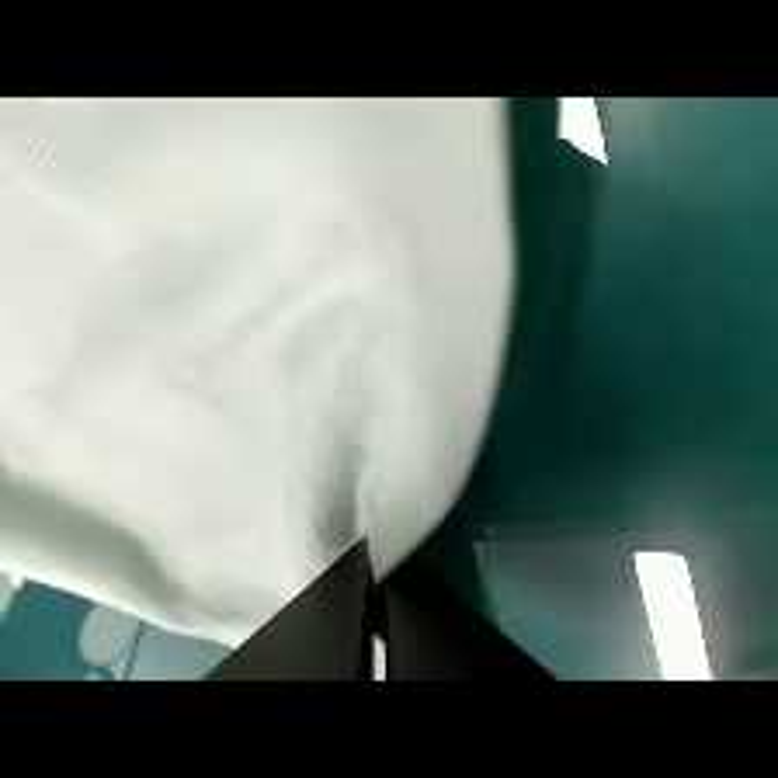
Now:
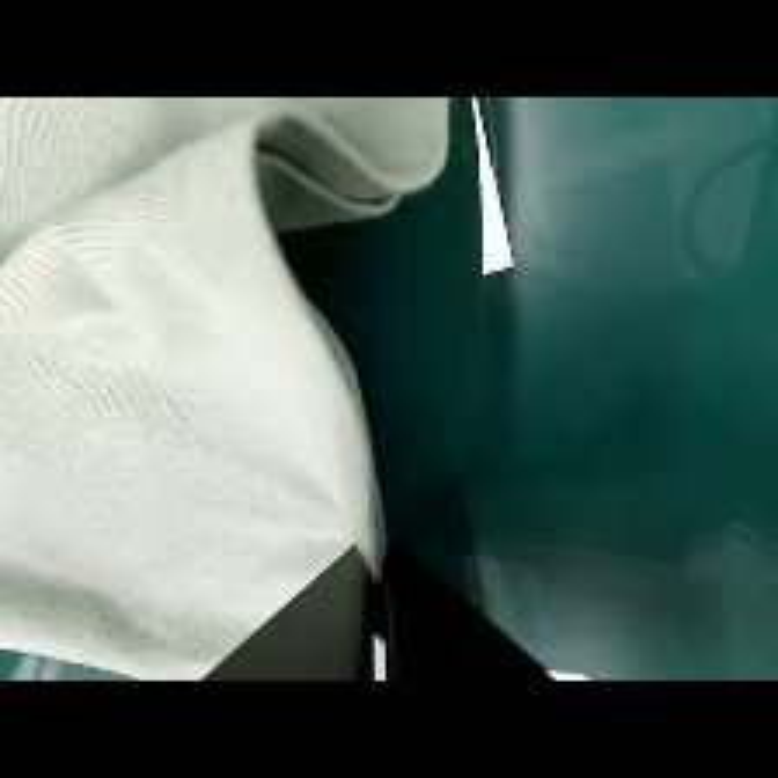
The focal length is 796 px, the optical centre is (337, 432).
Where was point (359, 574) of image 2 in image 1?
on the gripper
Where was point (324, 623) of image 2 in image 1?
on the gripper
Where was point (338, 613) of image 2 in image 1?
on the gripper
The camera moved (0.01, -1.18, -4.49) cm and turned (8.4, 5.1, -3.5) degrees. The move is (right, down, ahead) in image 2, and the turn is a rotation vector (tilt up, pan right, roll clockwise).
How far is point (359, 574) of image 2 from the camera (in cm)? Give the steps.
In image 1: it moves with the camera, so can't triangulate
Depth ≈ 17.0 cm
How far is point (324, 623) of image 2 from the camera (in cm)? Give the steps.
In image 1: it moves with the camera, so can't triangulate
Depth ≈ 14.5 cm
